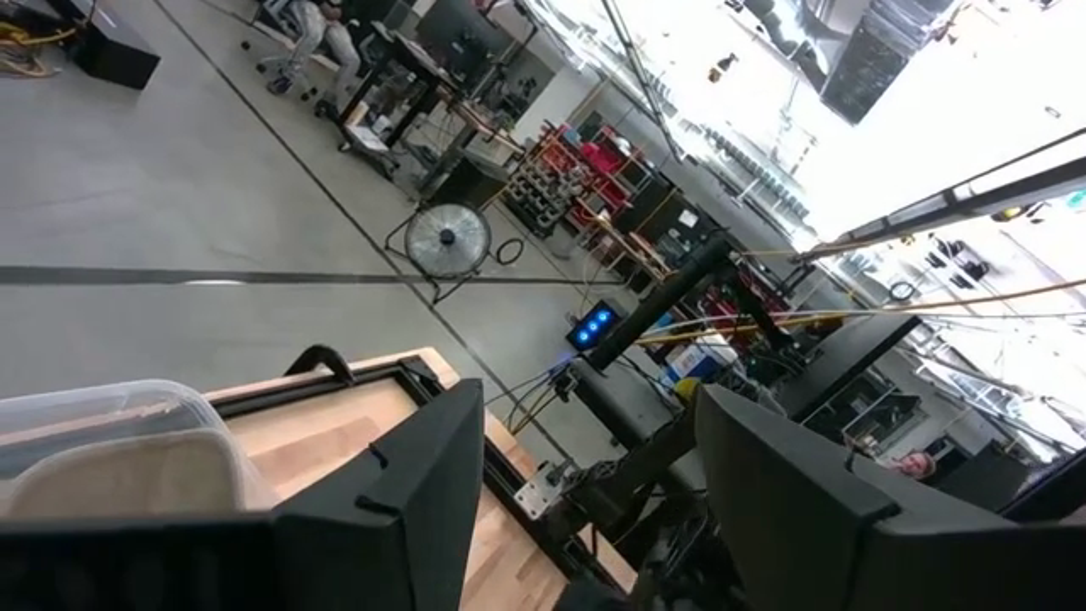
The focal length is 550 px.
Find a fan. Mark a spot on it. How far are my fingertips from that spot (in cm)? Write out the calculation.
Where the fingertips would meet: at (598, 405), depth ≈ 11.0 cm
Fan: at (447, 236), depth ≈ 275.8 cm
Forward = object depth − fingertip depth = 275.8 − 11.0 = 264.8 cm
Right of the fingertips ≈ -51.6 cm
Down from the fingertips ≈ -38.6 cm
Total distance = √(forward² + right² + down²) = √(264.8² + (-51.6)² + (-38.6)²) = 272.5 cm
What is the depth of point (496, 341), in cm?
290.0
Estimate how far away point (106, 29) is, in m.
2.180
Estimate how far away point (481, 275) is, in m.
3.473
